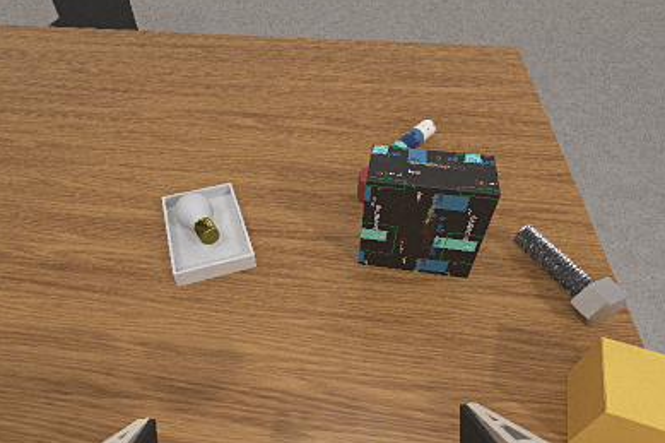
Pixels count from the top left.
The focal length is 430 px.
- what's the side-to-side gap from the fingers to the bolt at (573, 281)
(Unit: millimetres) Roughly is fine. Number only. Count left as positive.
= -199
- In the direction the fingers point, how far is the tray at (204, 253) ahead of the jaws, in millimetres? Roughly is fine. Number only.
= 227
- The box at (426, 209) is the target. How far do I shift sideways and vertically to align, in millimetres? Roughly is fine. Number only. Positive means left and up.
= -86, 74
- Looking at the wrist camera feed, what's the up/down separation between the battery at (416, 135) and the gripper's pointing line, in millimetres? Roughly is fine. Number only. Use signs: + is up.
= 147
